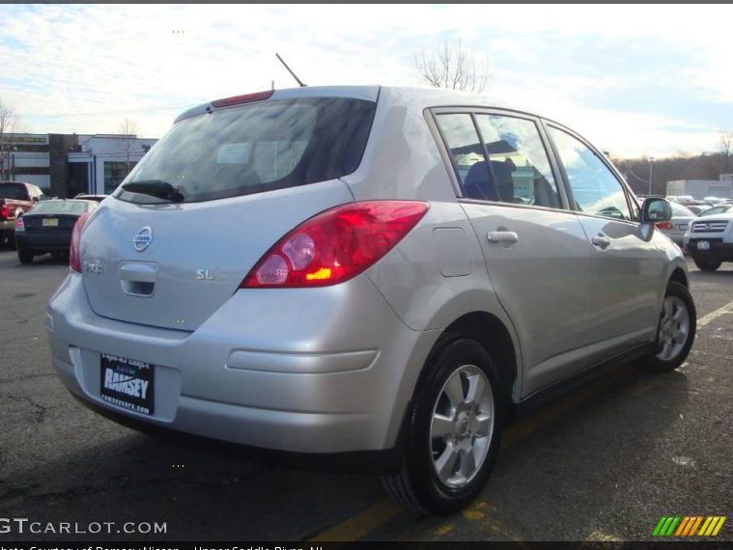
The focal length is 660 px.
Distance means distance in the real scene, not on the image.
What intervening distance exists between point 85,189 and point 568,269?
215 ft

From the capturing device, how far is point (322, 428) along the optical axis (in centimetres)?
224

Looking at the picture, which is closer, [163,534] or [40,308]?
[163,534]

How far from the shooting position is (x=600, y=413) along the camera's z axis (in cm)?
411

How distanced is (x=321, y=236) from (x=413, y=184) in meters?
0.53

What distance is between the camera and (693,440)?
3.66 meters

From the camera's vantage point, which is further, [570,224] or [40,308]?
[40,308]

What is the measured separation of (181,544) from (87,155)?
65.4 meters

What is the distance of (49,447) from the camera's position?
3472 mm

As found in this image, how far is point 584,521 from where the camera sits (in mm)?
2726

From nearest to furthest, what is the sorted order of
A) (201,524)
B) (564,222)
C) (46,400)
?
1. (201,524)
2. (564,222)
3. (46,400)

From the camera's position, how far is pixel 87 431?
3698 mm

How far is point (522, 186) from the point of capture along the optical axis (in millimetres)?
3378

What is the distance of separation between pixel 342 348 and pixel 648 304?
9.61ft

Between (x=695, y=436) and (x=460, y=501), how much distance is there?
5.74 feet

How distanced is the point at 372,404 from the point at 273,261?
2.01 feet

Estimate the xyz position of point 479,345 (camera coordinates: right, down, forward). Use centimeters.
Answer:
(48, 30, 282)

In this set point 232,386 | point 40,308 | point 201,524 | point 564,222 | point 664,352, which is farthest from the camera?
point 40,308

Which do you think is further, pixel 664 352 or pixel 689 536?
pixel 664 352

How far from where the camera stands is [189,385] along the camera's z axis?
2.37 metres

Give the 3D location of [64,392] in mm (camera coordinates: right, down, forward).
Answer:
(-2006, 779, 4397)

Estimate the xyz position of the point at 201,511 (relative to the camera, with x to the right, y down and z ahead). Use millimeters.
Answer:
(-697, 1001, 2799)

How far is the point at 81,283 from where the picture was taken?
2947 mm
